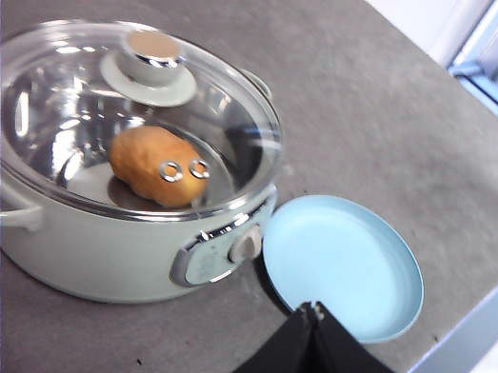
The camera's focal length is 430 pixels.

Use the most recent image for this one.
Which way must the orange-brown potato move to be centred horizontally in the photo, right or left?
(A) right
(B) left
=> (A) right
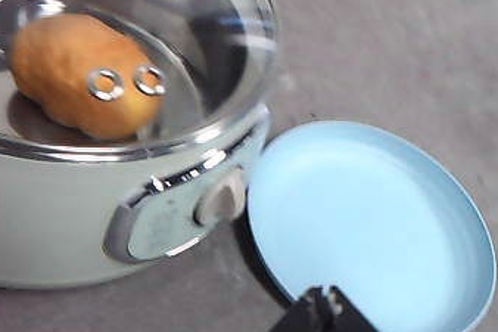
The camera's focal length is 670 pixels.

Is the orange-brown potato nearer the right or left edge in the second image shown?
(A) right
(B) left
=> (B) left
